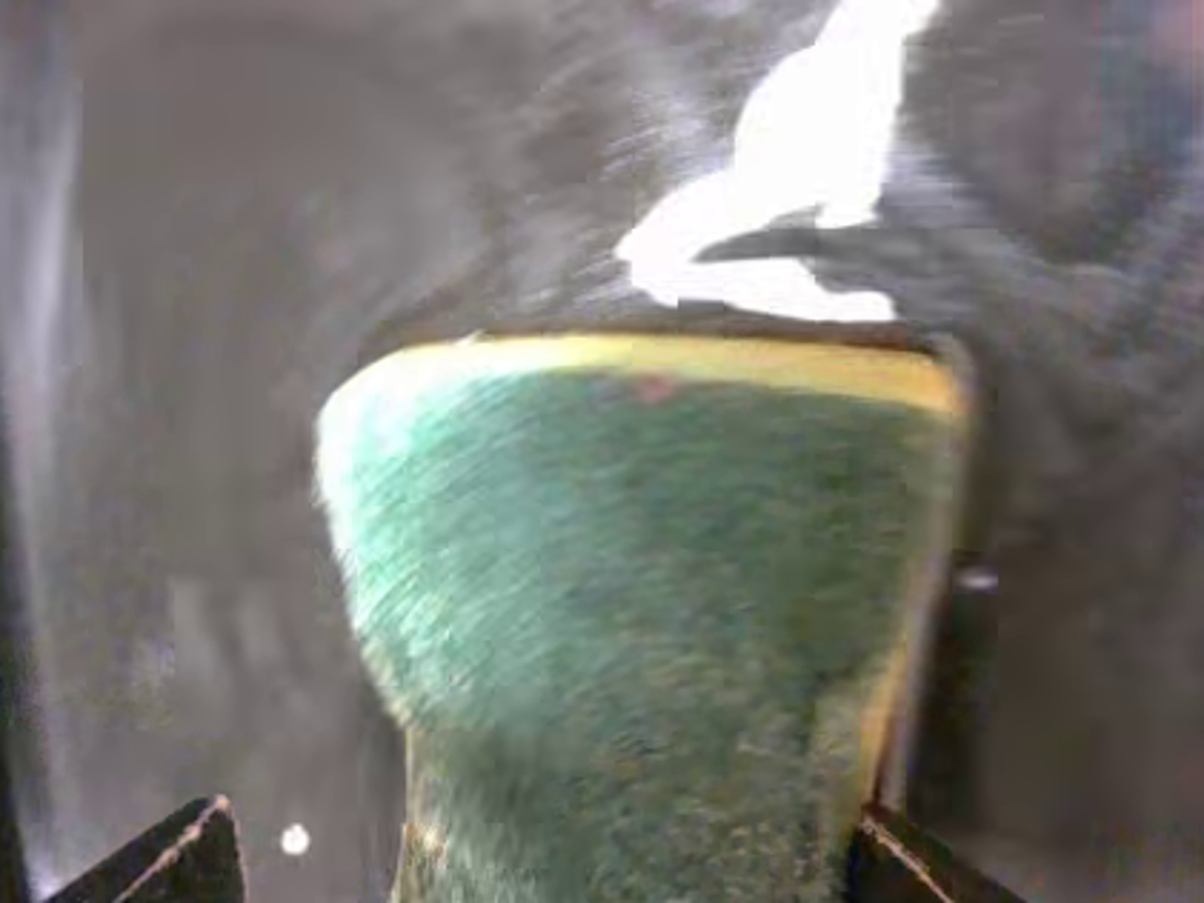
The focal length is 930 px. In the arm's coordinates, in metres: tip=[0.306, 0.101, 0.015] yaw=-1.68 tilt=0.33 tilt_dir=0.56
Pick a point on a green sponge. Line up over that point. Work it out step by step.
Green sponge: pixel (642, 630)
Where the gripper would land: (530, 851)
Error right in the image ≈ 0.010 m
Error up in the image ≈ 0.024 m
Image right, in the arm's axes = (cos(yaw), sin(yaw)) = (cos(-1.68), sin(-1.68)) = (-0.109, -0.994)
Image up, in the arm's axes = (-sin(yaw), cos(yaw)) = (0.994, -0.109)
Move = error right × image right + error up × image up = 0.010 × (-0.109, -0.994) + 0.024 × (0.994, -0.109) = (0.023, -0.013) m
Target = tip + move = (0.306, 0.101) + (0.023, -0.013) = (0.329, 0.088) m
Distance to move = √(0.023² + (-0.013)²) = 0.026 m
Lined up before the move (within 0.02 m)? 0.026 ≥ 0.02, so no
